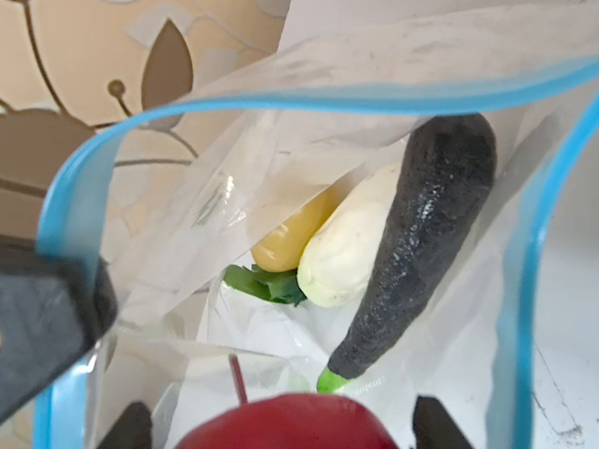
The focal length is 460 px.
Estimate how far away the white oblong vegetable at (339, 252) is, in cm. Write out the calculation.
Physical span ≈ 7.6 cm
Edges: (323, 307), (360, 182)
Apparent span = √((360 - 323)² + (307 - 182)²) = 130 px
Distance from the camera = focal length × physical span / apparent span = 460 × 7.6 / 130 = 26.9 cm
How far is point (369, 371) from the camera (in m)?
0.292
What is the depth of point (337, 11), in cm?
42.7
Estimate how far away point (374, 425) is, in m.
0.086
